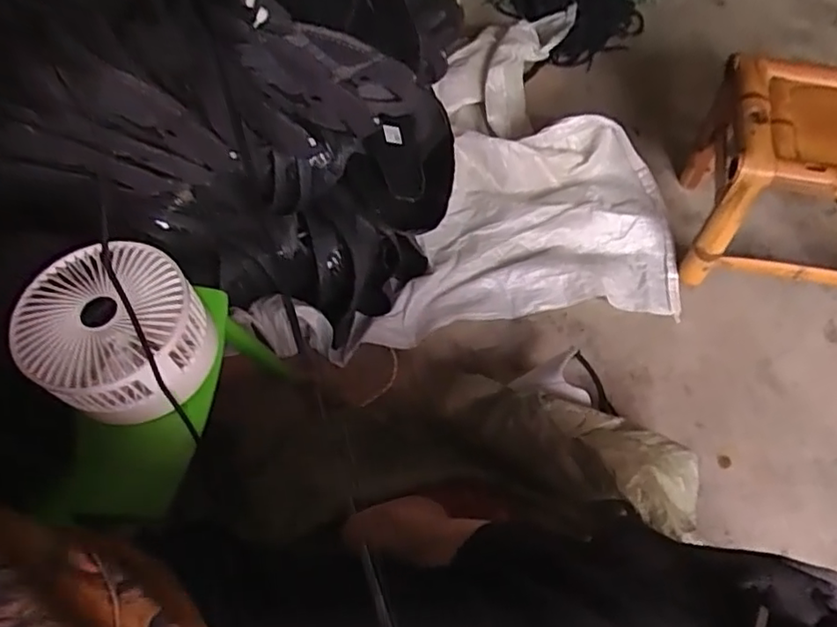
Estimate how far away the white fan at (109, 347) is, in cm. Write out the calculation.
Endpoints: (8, 336), (219, 336)
True size ≈ 20.3 cm
Size in the image = 219 - 8 = 211 px
Focal length ≈ 610 px
Depth = focal length * true size / size in the image = 610 * 20.3 / 211 = 58.7 cm
